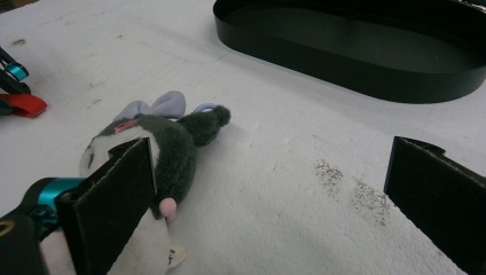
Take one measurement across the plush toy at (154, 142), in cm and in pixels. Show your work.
Actual size ≈ 5.8 cm
Endpoints: (113, 119), (195, 165)
Apparent size = √((195 − 113)² + (165 − 119)²) = 94 px
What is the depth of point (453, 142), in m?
0.175
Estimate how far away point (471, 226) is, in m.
0.063
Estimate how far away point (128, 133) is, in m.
0.130
